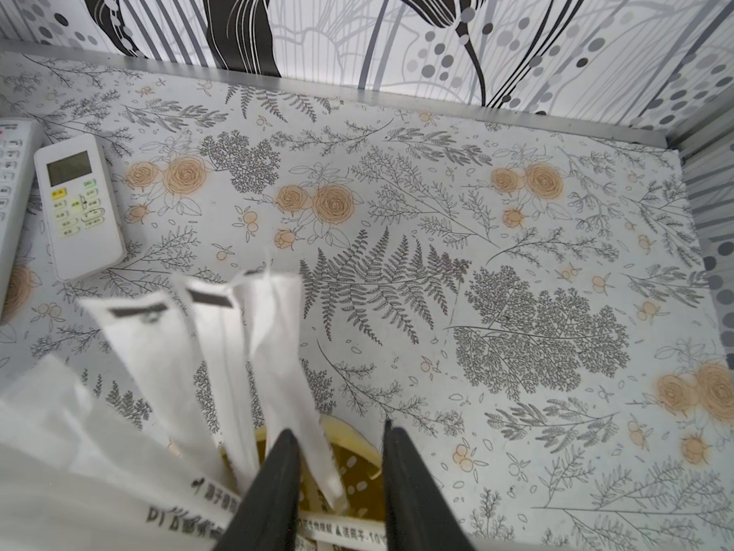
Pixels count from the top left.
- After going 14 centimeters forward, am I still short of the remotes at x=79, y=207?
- Yes
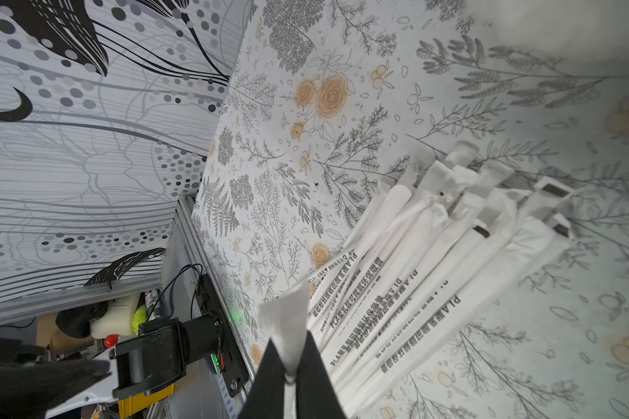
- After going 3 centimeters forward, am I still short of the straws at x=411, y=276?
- Yes
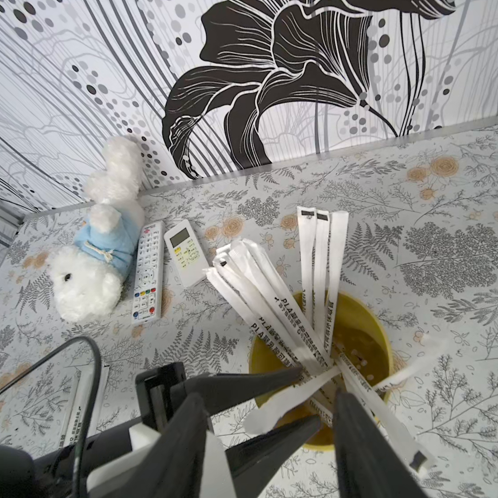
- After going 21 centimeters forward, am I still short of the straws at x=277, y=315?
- No
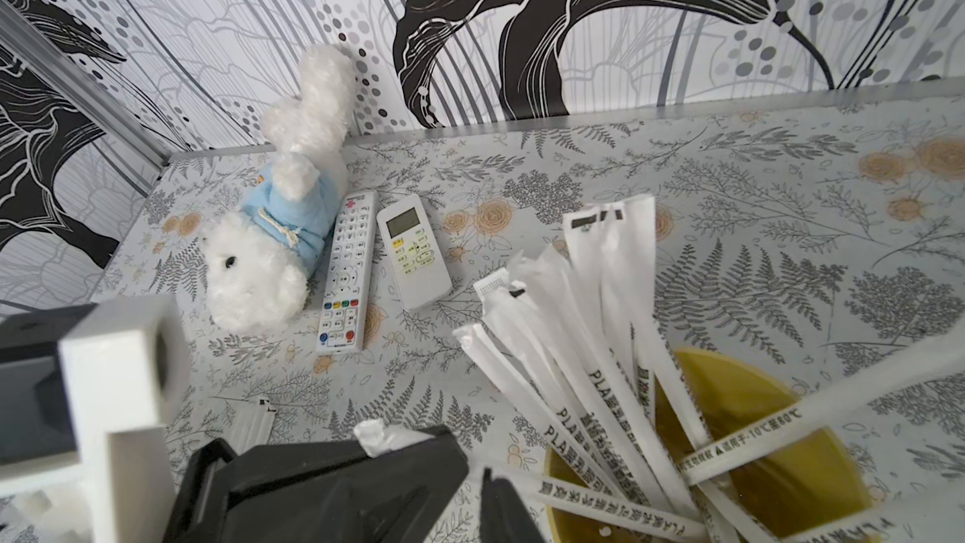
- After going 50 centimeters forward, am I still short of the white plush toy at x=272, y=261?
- No
